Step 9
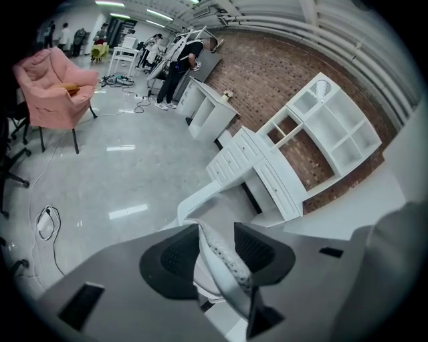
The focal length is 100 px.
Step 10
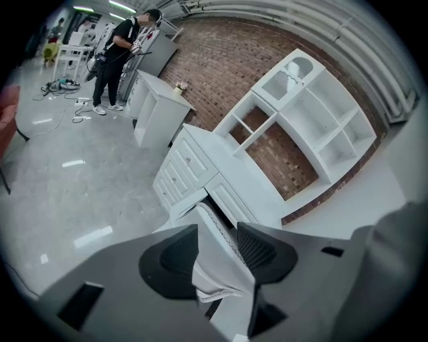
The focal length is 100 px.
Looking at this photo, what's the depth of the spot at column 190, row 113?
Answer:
From the viewpoint of this photo, the spot at column 190, row 113 is 131 cm away.
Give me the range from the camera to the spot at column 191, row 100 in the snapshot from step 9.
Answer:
The distance from the camera to the spot at column 191, row 100 in the snapshot from step 9 is 170 cm.
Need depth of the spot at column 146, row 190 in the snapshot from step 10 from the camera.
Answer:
Measured from the camera, the spot at column 146, row 190 in the snapshot from step 10 is 88 cm away.
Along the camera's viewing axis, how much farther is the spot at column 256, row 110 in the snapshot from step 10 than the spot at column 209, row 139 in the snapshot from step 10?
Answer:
The front-to-back separation from the spot at column 209, row 139 in the snapshot from step 10 back to the spot at column 256, row 110 in the snapshot from step 10 is 20 cm.
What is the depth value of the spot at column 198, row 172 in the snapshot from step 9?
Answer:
The distance between the camera and the spot at column 198, row 172 in the snapshot from step 9 comes out to 128 cm.
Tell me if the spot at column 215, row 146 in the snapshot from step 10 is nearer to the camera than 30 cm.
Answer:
No.
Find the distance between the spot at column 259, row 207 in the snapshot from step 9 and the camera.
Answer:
The distance from the camera to the spot at column 259, row 207 in the snapshot from step 9 is 152 cm.
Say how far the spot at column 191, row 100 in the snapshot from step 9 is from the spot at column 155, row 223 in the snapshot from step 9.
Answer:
The segment joining the spot at column 191, row 100 in the snapshot from step 9 and the spot at column 155, row 223 in the snapshot from step 9 has a length of 209 cm.
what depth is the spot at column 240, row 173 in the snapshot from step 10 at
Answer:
From where the picture was taken, the spot at column 240, row 173 in the snapshot from step 10 is about 71 cm away.
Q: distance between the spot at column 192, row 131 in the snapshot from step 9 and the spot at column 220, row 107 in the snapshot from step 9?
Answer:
The distance separating the spot at column 192, row 131 in the snapshot from step 9 and the spot at column 220, row 107 in the snapshot from step 9 is roughly 65 cm.
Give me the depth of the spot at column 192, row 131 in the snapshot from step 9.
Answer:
In camera coordinates, the spot at column 192, row 131 in the snapshot from step 9 has a depth of 166 cm.
